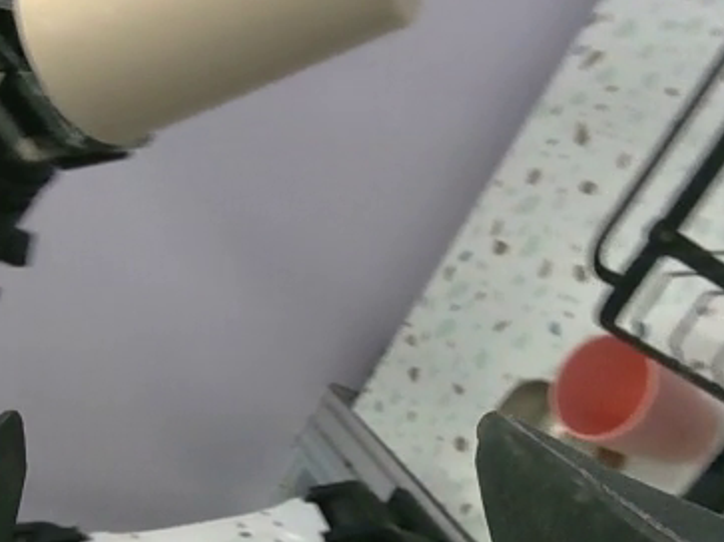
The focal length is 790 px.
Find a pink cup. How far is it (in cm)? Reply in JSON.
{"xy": [615, 399], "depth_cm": 56.7}
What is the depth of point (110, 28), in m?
0.266
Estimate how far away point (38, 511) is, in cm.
89.3
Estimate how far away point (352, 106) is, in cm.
82.5
